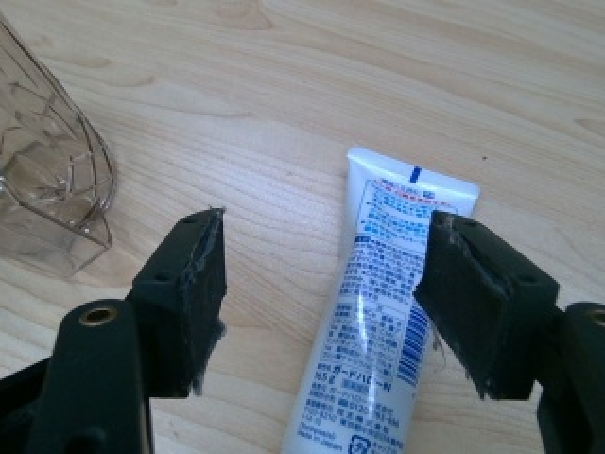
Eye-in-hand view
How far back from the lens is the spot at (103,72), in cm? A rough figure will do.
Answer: 24
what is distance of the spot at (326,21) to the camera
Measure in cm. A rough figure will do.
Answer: 24
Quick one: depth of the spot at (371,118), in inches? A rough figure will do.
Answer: 8
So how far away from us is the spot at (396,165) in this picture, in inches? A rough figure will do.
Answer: 7
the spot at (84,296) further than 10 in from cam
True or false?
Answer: False
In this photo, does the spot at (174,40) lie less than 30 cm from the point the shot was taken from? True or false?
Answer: True
